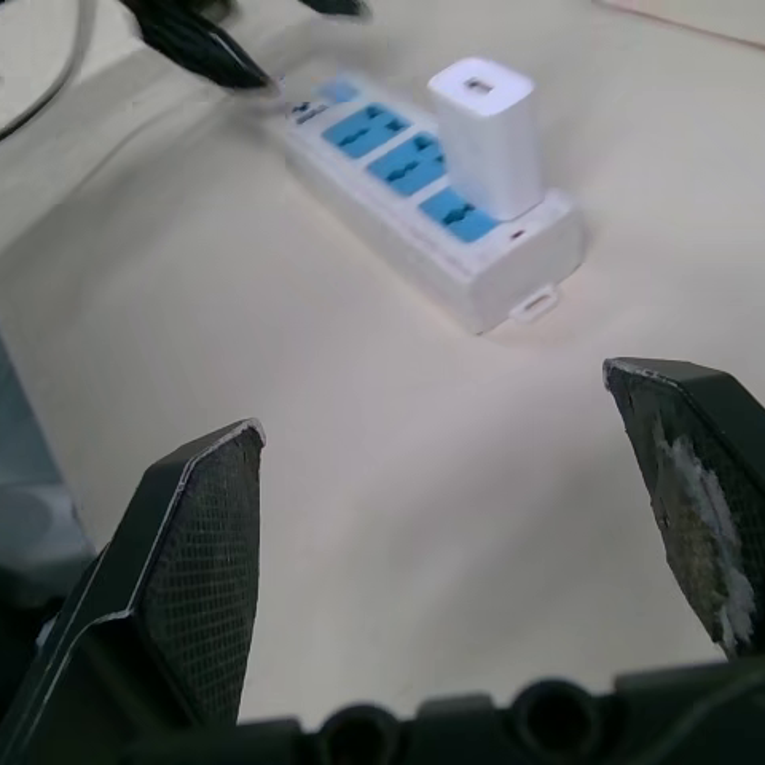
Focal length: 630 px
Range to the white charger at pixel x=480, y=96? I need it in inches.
7.8 inches.
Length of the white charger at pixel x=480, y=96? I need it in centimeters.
5.4 centimeters.
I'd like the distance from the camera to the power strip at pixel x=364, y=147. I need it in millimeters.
266 millimeters.
